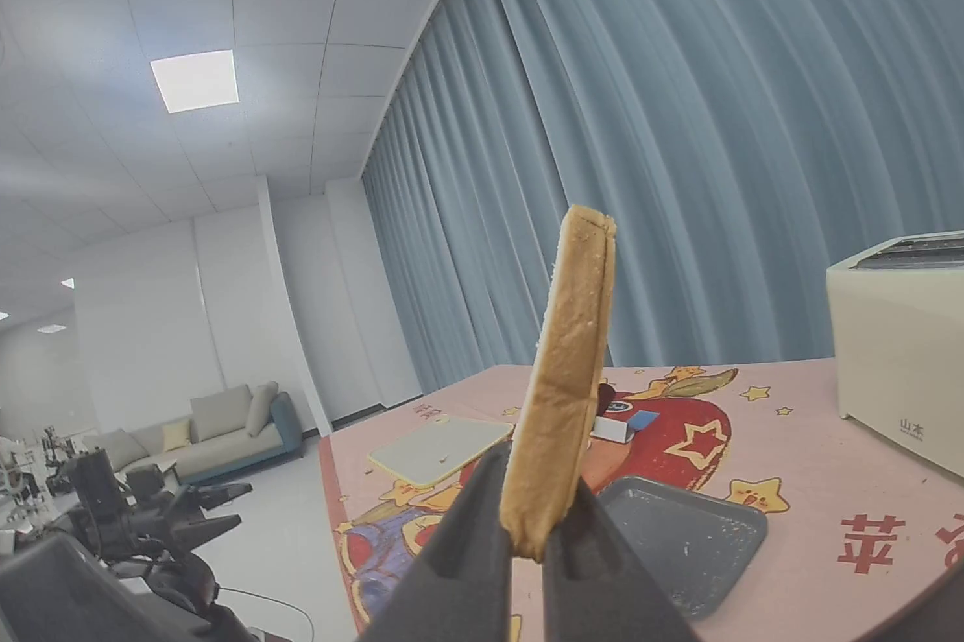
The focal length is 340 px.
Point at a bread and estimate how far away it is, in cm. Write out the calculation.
Pixel: (558, 412)
Edges: (531, 377), (596, 392)
Apparent size = sqrt((596 - 531)^2 + (392 - 377)^2) = 67 px
Actual size: about 1.4 cm
Distance from the camera = focal length * actual size / apparent size = 340 * 1.4 / 67 = 7.1 cm
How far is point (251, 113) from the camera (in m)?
1.977
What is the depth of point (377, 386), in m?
3.459
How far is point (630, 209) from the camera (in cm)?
110.4
